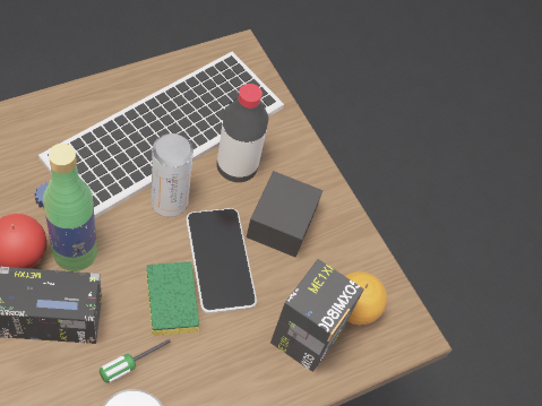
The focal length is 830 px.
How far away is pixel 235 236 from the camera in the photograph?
1.158 m

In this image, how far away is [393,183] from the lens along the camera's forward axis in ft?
6.996

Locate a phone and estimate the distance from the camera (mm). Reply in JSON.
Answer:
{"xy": [221, 260], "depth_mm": 1135}

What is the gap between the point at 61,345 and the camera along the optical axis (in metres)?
1.046

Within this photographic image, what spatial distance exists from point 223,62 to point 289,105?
124 millimetres

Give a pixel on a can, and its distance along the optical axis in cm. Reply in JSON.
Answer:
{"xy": [171, 174], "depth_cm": 107.4}

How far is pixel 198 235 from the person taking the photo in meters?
1.150

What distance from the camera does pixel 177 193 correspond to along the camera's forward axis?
1116 millimetres

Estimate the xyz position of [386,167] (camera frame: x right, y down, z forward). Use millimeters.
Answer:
(297, -90, 2156)

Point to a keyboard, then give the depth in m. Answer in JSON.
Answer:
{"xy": [164, 111], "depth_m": 1.246}

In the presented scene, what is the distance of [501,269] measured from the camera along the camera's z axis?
204.1 centimetres

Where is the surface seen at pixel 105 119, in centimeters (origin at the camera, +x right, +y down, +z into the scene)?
(-24.6, -12.5, 122.7)

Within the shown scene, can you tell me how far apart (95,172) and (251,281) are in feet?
0.896

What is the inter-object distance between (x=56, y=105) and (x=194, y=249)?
0.323m

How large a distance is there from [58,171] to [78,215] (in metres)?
0.081

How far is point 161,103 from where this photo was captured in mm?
1254

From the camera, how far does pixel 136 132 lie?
3.995 ft
